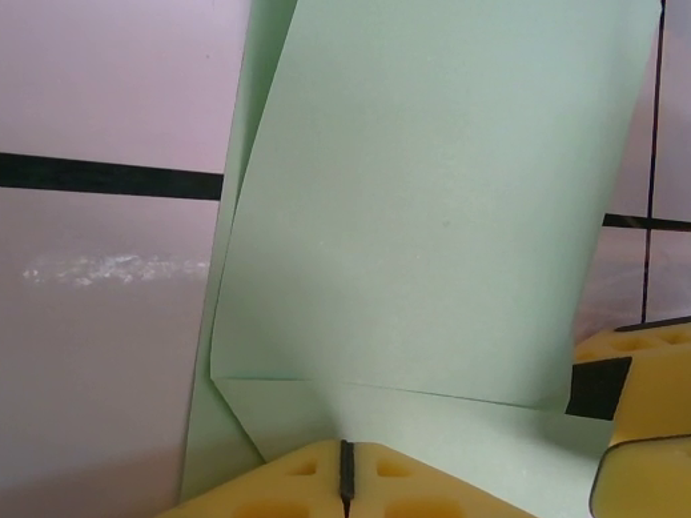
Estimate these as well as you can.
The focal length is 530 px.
**Which of these two is further from the camera: the surface at (354, 225), the surface at (4, 112)?
a. the surface at (354, 225)
b. the surface at (4, 112)**
a.

**Which one is deeper in the image, the surface at (577, 509) or the surface at (237, 76)?
a. the surface at (577, 509)
b. the surface at (237, 76)**
a.

**camera-to-surface at (537, 21) minus camera-to-surface at (262, 432)?
a. 0.025 m
b. 0.047 m
c. 0.090 m
d. 0.013 m**
b.

**Using depth, how far is the surface at (132, 318) from the surface at (577, 509)?
a. 0.279 m
b. 0.147 m**
b.

**How far does the surface at (132, 318) lie from the point of view of this shot?
a. 0.258 m
b. 0.071 m
c. 0.136 m**
b.

**Give an estimate of the distance between the surface at (237, 76) and the surface at (4, 112).
a. 0.032 m
b. 0.015 m**
a.

